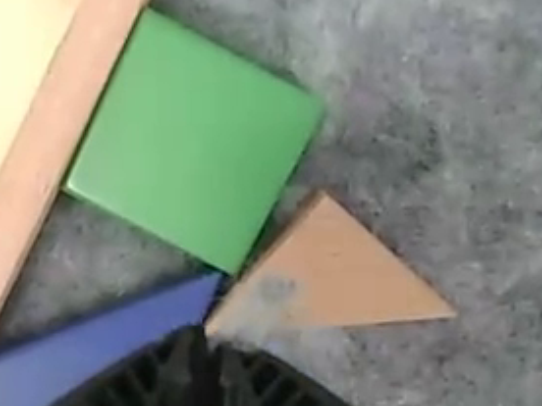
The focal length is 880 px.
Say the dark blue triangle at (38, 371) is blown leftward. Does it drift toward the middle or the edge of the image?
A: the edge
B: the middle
A
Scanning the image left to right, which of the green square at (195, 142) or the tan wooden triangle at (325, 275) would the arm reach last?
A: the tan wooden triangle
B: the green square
A
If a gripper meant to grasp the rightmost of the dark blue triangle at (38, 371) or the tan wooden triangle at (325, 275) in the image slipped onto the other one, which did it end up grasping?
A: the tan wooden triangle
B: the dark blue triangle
B
